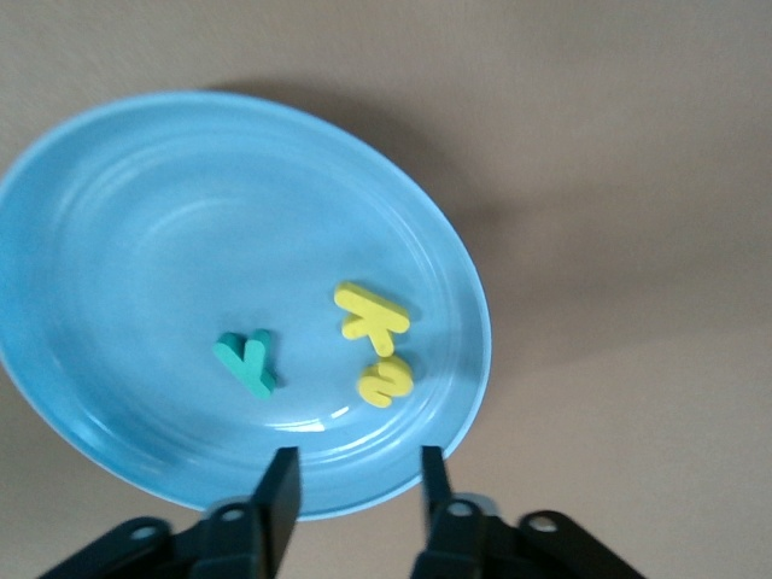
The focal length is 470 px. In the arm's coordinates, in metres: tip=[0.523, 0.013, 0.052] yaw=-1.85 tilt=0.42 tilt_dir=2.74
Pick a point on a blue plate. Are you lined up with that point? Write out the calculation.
Blue plate: pixel (173, 220)
Spot straight below the gripper: (371, 385)
Gap right in the image ≈ -0.074 m
Gap up in the image ≈ 0.073 m
Image right, in the arm's axes = (cos(yaw), sin(yaw)) = (cos(-1.85), sin(-1.85)) = (-0.276, -0.961)
Image up, in the arm's axes = (-sin(yaw), cos(yaw)) = (0.961, -0.276)
Move = gap right × image right + gap up × image up = -0.074 × (-0.276, -0.961) + 0.073 × (0.961, -0.276) = (0.091, 0.051) m
New position = tip + move = (0.523, 0.013) + (0.091, 0.051) = (0.614, 0.064) m
Length of the move = √(0.091² + 0.051²) = 0.104 m
Lined up (within 0.02 m)? 0.104 ≥ 0.02, so no
